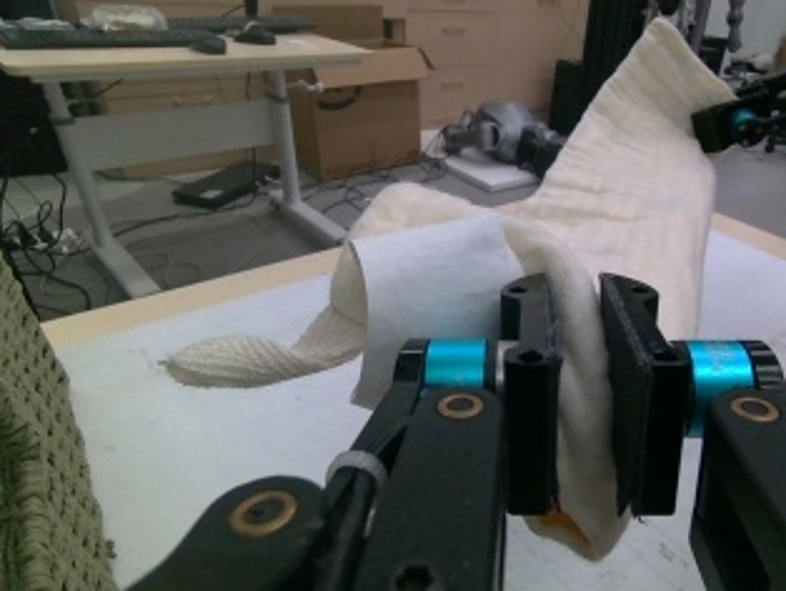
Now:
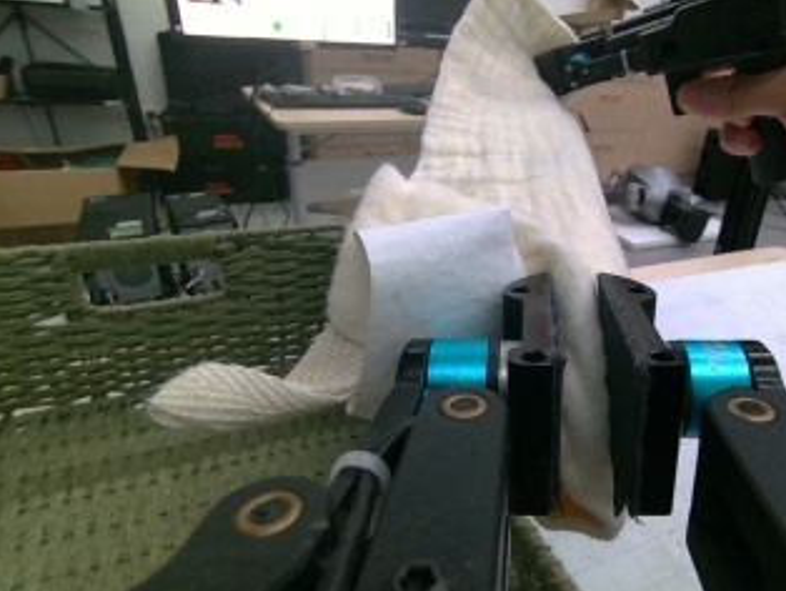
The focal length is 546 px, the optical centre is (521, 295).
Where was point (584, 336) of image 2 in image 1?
moved
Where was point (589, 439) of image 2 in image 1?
moved
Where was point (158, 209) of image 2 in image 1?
out of view
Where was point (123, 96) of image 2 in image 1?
out of view
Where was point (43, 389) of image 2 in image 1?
out of view
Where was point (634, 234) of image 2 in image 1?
[492, 174]
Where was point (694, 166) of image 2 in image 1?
[547, 100]
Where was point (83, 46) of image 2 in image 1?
out of view
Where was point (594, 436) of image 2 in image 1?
moved
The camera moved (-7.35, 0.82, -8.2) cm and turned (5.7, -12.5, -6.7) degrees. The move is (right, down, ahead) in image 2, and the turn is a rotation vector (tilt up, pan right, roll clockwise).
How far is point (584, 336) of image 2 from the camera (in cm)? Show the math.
In image 1: it moved, so can't triangulate
Depth: about 11.0 cm
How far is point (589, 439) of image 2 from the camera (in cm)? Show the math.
In image 1: it moved, so can't triangulate
Depth: about 9.8 cm
